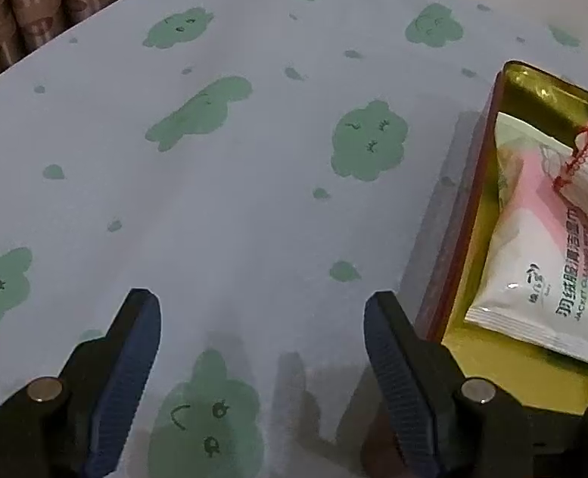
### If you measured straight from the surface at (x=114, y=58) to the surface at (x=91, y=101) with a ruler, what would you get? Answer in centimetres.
Estimated: 4.7 cm.

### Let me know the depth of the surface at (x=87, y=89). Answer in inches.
Roughly 10.1 in from the viewpoint.

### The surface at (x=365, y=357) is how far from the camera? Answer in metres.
Roughly 0.179 m from the viewpoint.

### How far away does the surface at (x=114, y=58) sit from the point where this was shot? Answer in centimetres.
Roughly 27.6 cm.

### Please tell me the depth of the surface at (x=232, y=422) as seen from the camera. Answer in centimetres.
Looks like 15.8 cm.

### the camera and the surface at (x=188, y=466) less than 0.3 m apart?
Yes

